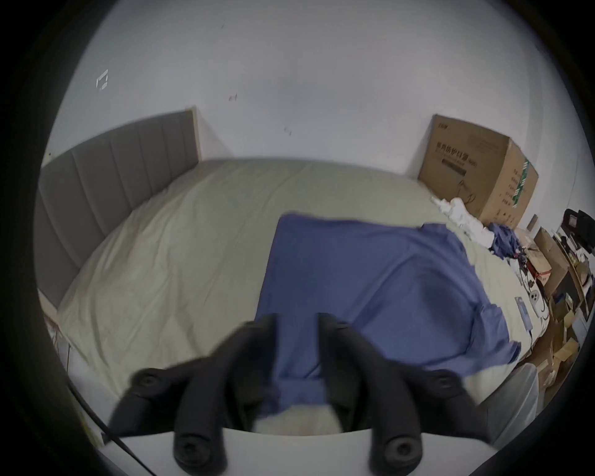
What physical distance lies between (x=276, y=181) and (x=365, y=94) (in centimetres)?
75.5

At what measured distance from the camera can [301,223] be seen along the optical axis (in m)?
0.465

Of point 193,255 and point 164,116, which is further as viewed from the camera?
point 164,116

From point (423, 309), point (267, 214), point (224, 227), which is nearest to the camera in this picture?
point (423, 309)

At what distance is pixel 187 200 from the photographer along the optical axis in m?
0.549

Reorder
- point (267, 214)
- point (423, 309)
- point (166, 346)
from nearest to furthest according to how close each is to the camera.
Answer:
point (166, 346) → point (423, 309) → point (267, 214)

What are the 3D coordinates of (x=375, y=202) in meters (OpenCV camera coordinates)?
(0.292, -0.137, 0.614)

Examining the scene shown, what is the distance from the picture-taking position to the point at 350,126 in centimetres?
86.7

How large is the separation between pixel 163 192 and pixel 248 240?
554 mm

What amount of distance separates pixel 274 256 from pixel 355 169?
0.806 m

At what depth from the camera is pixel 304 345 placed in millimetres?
233

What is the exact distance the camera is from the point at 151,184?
57.7 centimetres

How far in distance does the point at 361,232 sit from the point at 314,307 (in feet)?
0.843

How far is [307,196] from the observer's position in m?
0.598

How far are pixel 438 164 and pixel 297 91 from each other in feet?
3.070

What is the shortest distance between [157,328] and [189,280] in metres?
0.118

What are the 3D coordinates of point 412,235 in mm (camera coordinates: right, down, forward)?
(341, -10, 450)

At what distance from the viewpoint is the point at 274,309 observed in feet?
0.912

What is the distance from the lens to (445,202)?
67.8cm

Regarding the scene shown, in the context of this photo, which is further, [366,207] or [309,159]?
[309,159]

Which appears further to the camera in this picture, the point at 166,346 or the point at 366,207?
the point at 366,207

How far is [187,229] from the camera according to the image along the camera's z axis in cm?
42.1

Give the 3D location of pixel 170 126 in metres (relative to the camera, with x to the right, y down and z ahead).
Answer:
(-0.637, -0.561, 0.606)
